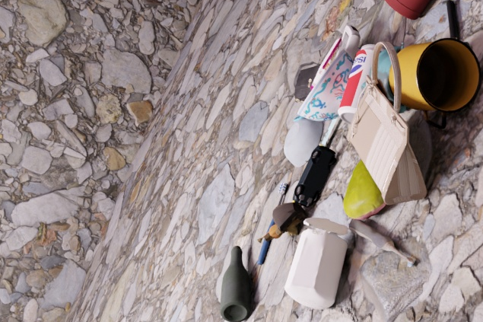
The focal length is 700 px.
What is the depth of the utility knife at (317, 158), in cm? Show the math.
Edges: (340, 120), (300, 205)
True size across the view ≈ 17.5 cm
Apparent size = √((340 - 300)² + (205 - 120)²) = 94 px
Depth = focal length · true size / apparent size = 700 · 17.5 / 94 = 130.3 cm
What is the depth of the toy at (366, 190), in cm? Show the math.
Edges: (355, 165), (381, 210)
True size across the view ≈ 7.8 cm
Apparent size = √((381 - 355)² + (210 - 165)²) = 52 px
Depth = focal length · true size / apparent size = 700 · 7.8 / 52 = 105.0 cm
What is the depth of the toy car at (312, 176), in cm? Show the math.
Edges: (328, 147), (300, 205)
True size across the view ≈ 11.5 cm
Apparent size = √((328 - 300)² + (205 - 147)²) = 64 px
Depth = focal length · true size / apparent size = 700 · 11.5 / 64 = 125.8 cm
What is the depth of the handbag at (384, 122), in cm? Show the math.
Edges: (374, 46), (424, 197)
True size across the view ≈ 22.4 cm
Apparent size = √((424 - 374)² + (197 - 46)²) = 159 px
Depth = focal length · true size / apparent size = 700 · 22.4 / 159 = 98.6 cm
